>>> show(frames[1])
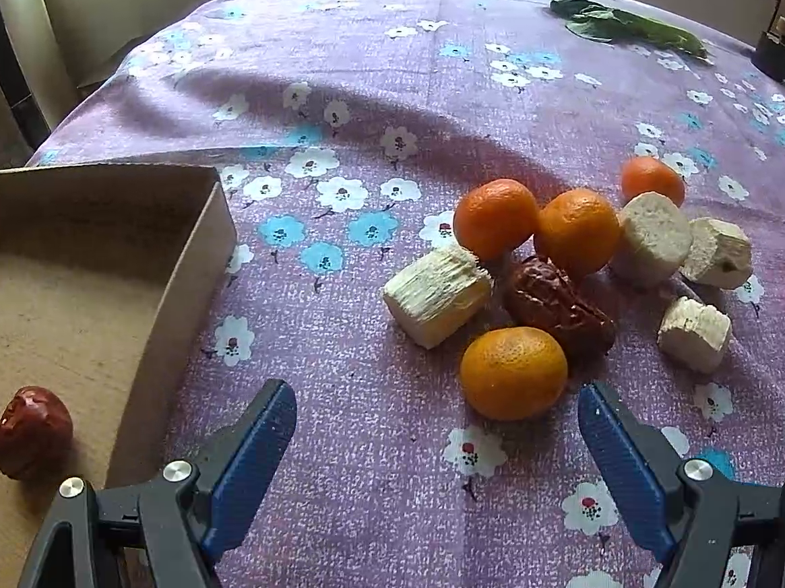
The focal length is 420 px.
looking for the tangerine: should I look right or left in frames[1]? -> right
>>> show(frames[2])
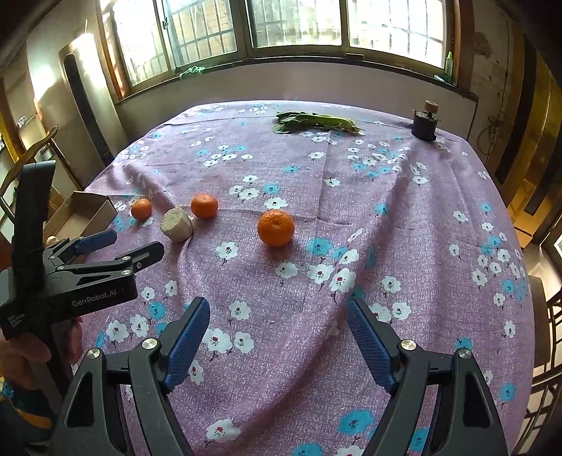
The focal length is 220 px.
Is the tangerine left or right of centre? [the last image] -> left
